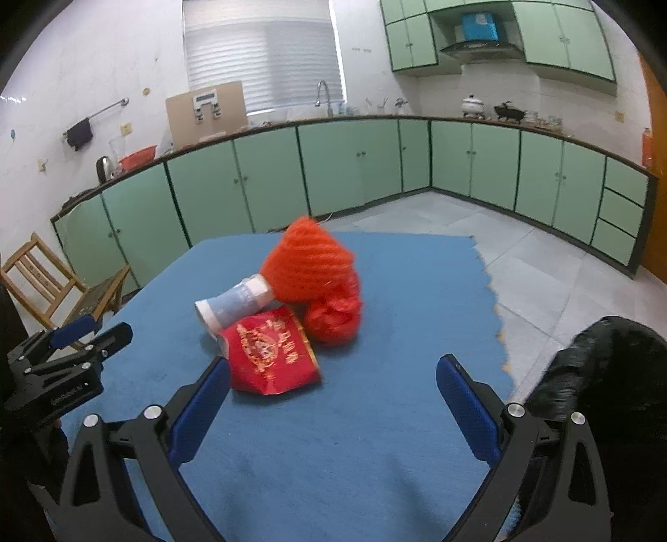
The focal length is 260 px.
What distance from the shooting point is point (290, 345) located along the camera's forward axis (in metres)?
0.220

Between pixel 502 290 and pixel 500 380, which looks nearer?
pixel 500 380

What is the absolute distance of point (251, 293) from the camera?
24.5cm

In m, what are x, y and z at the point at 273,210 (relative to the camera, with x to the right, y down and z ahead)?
(-0.413, -0.504, 1.676)

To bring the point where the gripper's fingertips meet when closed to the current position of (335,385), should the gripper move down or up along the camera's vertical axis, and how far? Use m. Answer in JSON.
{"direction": "down", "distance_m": 0.049}

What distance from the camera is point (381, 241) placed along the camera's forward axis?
1.337 feet

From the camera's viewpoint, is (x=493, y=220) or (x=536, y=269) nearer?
(x=536, y=269)

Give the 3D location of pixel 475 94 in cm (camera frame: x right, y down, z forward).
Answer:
(146.2, -195.6, 179.0)

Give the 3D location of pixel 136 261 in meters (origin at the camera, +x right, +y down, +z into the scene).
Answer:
(-1.247, -0.143, 1.264)

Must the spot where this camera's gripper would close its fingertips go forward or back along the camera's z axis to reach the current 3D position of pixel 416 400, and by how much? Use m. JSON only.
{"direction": "forward", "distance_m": 0.049}

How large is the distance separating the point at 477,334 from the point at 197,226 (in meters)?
1.630

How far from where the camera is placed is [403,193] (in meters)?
2.218

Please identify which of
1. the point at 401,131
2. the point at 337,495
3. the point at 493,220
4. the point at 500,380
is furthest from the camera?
the point at 401,131

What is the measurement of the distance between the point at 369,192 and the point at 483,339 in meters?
1.971

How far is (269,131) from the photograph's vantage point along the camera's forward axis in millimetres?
1390

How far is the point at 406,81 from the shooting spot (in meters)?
2.203

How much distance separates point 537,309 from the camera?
2.870ft

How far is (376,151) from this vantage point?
1.860m

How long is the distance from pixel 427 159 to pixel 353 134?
94.2cm

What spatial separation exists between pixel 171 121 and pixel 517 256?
7.698 ft

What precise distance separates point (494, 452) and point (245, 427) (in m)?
0.183

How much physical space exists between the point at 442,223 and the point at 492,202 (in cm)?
66.6

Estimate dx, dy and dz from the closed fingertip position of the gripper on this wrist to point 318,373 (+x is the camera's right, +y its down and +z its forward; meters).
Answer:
(-0.013, 0.036, 0.069)

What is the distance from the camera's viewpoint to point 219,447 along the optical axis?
0.157 meters

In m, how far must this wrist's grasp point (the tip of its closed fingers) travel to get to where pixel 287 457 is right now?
0.098

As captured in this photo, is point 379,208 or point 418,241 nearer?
point 418,241

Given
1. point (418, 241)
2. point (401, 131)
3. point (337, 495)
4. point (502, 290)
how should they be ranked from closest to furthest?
1. point (337, 495)
2. point (418, 241)
3. point (502, 290)
4. point (401, 131)
